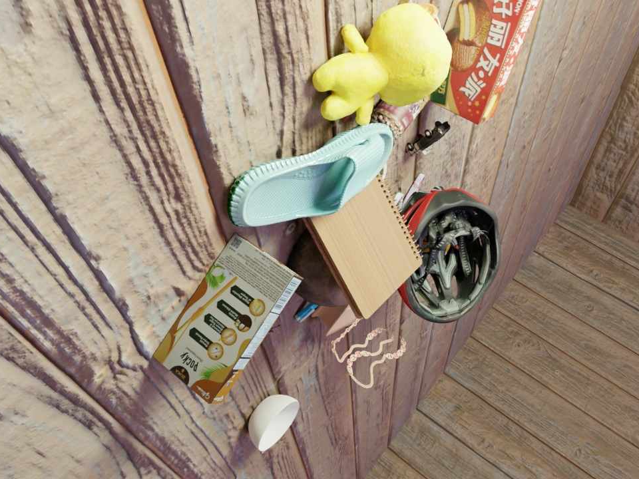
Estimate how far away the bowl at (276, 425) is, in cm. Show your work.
Opposite edges: (295, 398), (256, 448)
Actual span ~ 12.1 cm
Span in the image = sqrt((295 - 256)**2 + (448 - 398)**2) = 63 px
Focal length ~ 610 px
Distance from the camera = focal length * actual span / span in the image = 610 * 12.1 / 63 = 117.2 cm
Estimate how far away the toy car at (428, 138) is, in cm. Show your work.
Opposite edges: (407, 153), (448, 121)
Actual span ~ 9.0 cm
Span in the image = sqrt((448 - 407)**2 + (153 - 121)**2) = 52 px
Distance from the camera = focal length * actual span / span in the image = 610 * 9.0 / 52 = 105.6 cm
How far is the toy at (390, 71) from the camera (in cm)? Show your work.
Opposite edges: (315, 89), (446, 36)
Actual span ~ 17.9 cm
Span in the image = sqrt((446 - 315)**2 + (89 - 36)**2) = 141 px
Distance from the camera = focal length * actual span / span in the image = 610 * 17.9 / 141 = 77.4 cm
